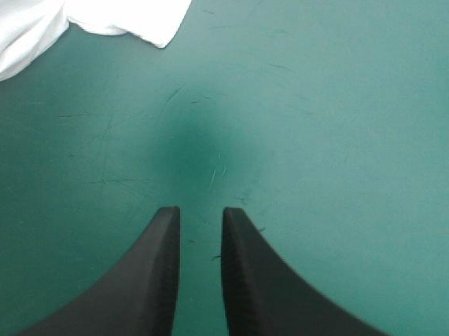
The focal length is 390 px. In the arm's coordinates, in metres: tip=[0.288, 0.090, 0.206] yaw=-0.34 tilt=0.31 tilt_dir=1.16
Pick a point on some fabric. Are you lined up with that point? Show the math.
Fabric: at (7, 10)
Where the gripper would land: (193, 174)
Error right in the image ≈ -0.106 m
Error up in the image ≈ 0.093 m
Image right, in the arm's axes = (cos(yaw), sin(yaw)) = (cos(-0.34), sin(-0.34)) = (0.943, -0.333)
Image up, in the arm's axes = (-sin(yaw), cos(yaw)) = (0.333, 0.943)
Move = error right · image right + error up · image up = -0.106 · (0.943, -0.333) + 0.093 · (0.333, 0.943) = (-0.069, 0.123) m
Target = tip + move = (0.288, 0.090) + (-0.069, 0.123) = (0.219, 0.213) m
Length of the move = √((-0.069)² + 0.123²) = 0.141 m
Lined up (within 0.02 m)? 0.141 ≥ 0.02, so no
